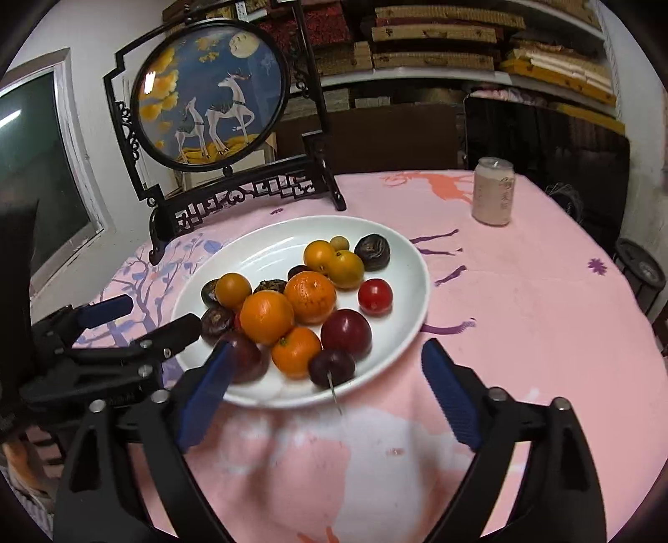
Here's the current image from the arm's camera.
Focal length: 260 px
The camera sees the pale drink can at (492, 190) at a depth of 11.4 in.
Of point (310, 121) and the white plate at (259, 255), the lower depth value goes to the white plate at (259, 255).
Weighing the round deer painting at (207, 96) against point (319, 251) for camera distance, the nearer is point (319, 251).
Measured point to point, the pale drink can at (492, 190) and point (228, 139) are 17.3 in apart.
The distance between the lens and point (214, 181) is 17.1 in.
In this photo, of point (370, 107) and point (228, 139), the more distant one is point (370, 107).
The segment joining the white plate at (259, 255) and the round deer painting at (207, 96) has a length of 12.4 in.
